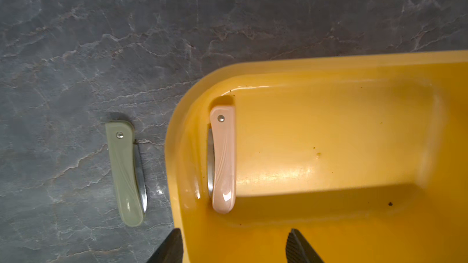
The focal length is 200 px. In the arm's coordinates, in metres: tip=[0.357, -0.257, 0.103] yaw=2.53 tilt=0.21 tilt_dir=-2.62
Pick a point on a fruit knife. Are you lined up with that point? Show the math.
Fruit knife: at (223, 162)
Where the gripper would land: (222, 164)
Offset right in the picture ≈ 0.001 m
Offset up in the picture ≈ 0.002 m
Picture right, in the arm's axes = (cos(yaw), sin(yaw)) = (cos(2.53), sin(2.53)) = (-0.819, 0.574)
Picture up, in the arm's axes = (-sin(yaw), cos(yaw)) = (-0.574, -0.819)
Move = offset right · picture right + offset up · picture up = 0.001 · (-0.819, 0.574) + 0.002 · (-0.574, -0.819) = (-0.002, -0.001) m
Target = tip + move = (0.357, -0.257) + (-0.002, -0.001) = (0.355, -0.258) m
Length of the move = √((-0.002)² + (-0.001)²) = 0.002 m
Lined up (within 0.02 m)? 0.002 < 0.02, so yes
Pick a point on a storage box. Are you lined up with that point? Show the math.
Storage box: at (250, 259)
Where the gripper would land: (222, 164)
Offset right in the picture ≈ 0.020 m
Offset up in the picture ≈ -0.063 m
Picture right, in the arm's axes = (cos(yaw), sin(yaw)) = (cos(2.53), sin(2.53)) = (-0.819, 0.574)
Picture up, in the arm's axes = (-sin(yaw), cos(yaw)) = (-0.574, -0.819)
Move = offset right · picture right + offset up · picture up = 0.020 · (-0.819, 0.574) + (-0.063) · (-0.574, -0.819) = (0.020, 0.063) m
Target = tip + move = (0.357, -0.257) + (0.020, 0.063) = (0.377, -0.194) m
Length of the move = √(0.020² + 0.063²) = 0.066 m
Lined up (within 0.02 m)? 0.066 ≥ 0.02, so no
